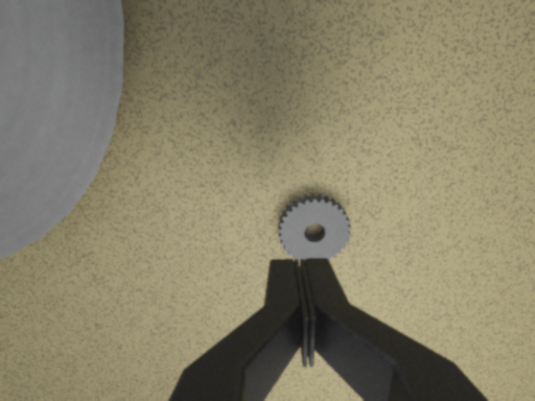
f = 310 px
1. Is the separation between the gear and the tool tip below 2 centimeters?
nope
2. From the fingertips, how would one move along the gripper's axes to arrive at the spot at (469, 48)? No need to be exact. Answer in a sentence.
It's 8 centimeters to the right, 8 centimeters up and 6 centimeters forward.
3. Report the horizontal and vertical correction that brings the gripper in line with the spot at (283, 90). No need to be exact. Tell me briefly.
Roughly 0 centimeters to the left and 6 centimeters up.
